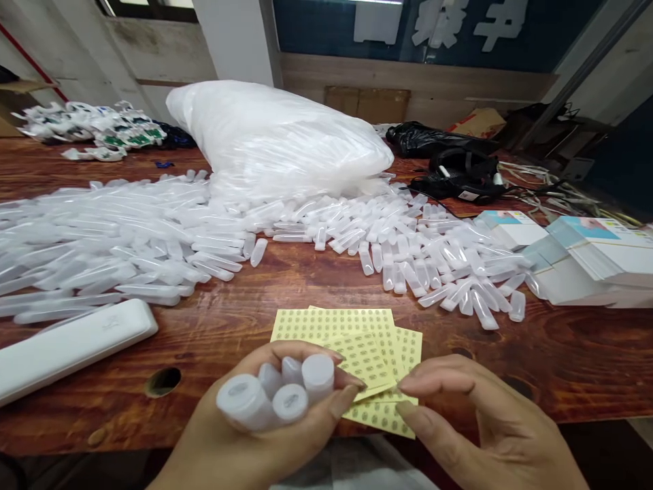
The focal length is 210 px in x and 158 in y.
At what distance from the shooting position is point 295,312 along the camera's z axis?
0.998 feet

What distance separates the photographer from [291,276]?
355mm

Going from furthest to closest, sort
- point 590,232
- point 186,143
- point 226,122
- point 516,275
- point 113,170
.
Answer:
point 186,143 → point 113,170 → point 226,122 → point 516,275 → point 590,232

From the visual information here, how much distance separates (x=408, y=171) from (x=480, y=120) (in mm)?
1608

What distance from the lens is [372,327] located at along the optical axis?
0.285 meters

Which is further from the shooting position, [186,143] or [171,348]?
[186,143]

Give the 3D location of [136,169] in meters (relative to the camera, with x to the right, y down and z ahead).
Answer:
(-0.528, -0.281, 0.650)

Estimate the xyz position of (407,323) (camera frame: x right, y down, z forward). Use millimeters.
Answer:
(114, 144, 290)

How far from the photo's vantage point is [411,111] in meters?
1.667

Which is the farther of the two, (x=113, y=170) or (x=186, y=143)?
(x=186, y=143)

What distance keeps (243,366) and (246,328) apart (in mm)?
166

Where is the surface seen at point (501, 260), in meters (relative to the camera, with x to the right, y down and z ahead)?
(0.301, 0.035, 0.344)

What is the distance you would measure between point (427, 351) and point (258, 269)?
288 mm

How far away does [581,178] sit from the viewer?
1.766ft

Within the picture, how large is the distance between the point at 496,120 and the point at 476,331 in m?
2.129

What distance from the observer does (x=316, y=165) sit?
405mm

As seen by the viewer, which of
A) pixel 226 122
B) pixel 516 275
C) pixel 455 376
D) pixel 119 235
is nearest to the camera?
pixel 455 376

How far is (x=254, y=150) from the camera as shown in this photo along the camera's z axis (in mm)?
410

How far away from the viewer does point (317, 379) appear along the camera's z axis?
0.121 meters

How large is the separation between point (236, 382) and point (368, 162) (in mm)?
447

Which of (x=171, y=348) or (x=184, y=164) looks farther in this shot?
(x=184, y=164)

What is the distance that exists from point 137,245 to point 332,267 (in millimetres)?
320

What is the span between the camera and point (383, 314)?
0.298 metres
